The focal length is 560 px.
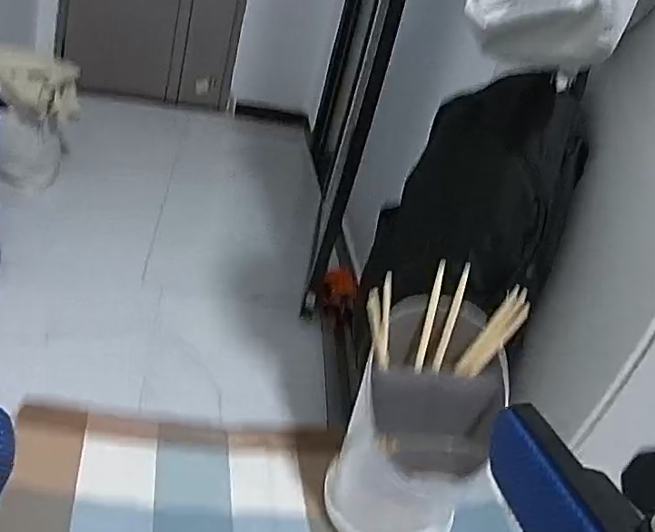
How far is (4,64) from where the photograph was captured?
1.157 metres

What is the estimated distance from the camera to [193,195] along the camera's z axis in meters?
1.589

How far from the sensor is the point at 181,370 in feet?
3.269

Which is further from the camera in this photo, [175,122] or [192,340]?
[175,122]

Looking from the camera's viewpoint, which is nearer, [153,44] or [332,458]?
[332,458]

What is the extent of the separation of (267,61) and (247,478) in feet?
6.648

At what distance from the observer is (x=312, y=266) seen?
116.3 cm

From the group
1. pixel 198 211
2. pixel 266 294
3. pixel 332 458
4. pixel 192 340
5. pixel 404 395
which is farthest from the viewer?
pixel 198 211

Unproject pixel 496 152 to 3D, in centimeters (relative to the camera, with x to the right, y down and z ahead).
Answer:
(17.8, -11.5, 55.6)

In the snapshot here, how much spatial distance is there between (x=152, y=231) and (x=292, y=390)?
1.940 feet

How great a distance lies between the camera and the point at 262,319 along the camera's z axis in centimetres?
120.5

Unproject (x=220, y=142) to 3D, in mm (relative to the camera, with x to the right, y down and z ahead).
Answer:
(-384, -448, 1976)

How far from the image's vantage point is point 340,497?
0.377m

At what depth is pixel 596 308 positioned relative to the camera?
0.546 metres

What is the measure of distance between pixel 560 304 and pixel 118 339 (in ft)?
2.573

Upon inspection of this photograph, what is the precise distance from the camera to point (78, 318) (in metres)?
1.018

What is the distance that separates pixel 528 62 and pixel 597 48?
0.245 ft

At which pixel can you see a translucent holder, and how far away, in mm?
(392, 499), 342 mm
